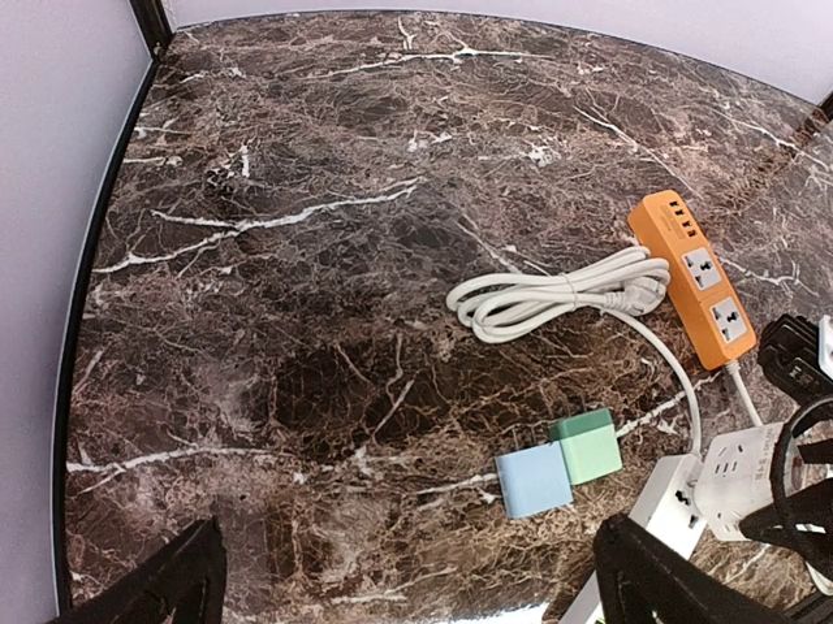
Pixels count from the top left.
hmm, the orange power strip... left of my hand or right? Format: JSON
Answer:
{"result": "right"}
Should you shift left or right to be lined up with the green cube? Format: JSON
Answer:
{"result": "right"}
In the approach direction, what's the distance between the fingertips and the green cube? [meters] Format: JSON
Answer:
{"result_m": 0.151}
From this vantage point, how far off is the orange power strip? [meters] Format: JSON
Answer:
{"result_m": 0.309}
